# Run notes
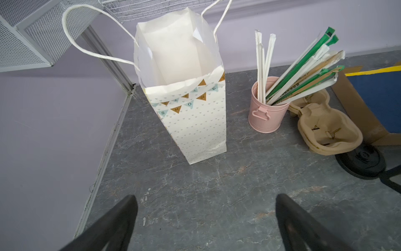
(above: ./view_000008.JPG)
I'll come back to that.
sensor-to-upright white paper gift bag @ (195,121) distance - 26.1 centimeters
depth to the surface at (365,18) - 44.7 centimeters
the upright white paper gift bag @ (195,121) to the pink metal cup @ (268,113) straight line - 18.9 centimeters
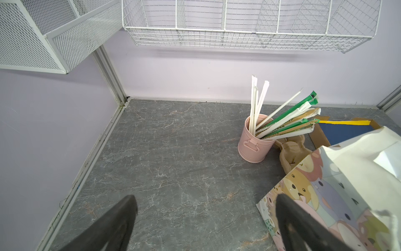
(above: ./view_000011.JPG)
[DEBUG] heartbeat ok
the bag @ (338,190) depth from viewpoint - 16.3 centimeters
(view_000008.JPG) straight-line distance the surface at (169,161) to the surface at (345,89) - 53.8 centimeters
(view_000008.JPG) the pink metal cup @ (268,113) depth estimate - 34.0 centimeters
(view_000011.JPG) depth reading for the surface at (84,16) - 27.0 centimeters
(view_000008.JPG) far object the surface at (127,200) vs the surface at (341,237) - the surface at (341,237)
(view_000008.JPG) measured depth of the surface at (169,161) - 41.8 centimeters
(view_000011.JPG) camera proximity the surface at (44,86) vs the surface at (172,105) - the surface at (44,86)
